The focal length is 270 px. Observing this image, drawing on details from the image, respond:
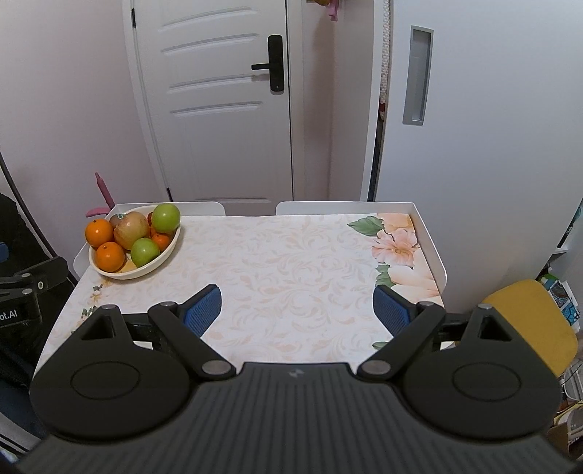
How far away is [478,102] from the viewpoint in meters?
0.427

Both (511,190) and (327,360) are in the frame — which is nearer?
(327,360)

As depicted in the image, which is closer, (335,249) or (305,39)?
(335,249)

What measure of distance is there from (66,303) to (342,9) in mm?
962

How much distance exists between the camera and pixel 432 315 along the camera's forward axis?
80mm

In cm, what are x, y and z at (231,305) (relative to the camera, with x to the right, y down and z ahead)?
(-9.2, 11.6, 37.9)

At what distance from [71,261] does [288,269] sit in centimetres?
93.8

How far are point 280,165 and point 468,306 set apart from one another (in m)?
1.132

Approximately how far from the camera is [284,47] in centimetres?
102.5

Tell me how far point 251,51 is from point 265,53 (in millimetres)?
66

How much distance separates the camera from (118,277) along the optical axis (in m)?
0.382

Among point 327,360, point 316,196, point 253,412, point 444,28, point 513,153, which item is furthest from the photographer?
point 316,196

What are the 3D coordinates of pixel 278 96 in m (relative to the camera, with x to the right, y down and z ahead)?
(-0.078, -0.607, 1.176)

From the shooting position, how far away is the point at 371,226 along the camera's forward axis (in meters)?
0.505

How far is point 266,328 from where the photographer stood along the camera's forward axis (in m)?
0.348

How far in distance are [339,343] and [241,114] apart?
118.9 cm

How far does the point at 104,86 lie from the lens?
885 mm

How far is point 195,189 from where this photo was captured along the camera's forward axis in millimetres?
1520

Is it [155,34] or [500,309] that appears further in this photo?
[155,34]

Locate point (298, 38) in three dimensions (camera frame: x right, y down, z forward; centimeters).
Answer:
(1.7, -82.4, 99.5)

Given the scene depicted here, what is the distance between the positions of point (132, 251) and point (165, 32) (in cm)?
116.8

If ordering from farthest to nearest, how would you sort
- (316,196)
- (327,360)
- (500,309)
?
(316,196), (500,309), (327,360)

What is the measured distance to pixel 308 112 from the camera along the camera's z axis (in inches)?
48.09
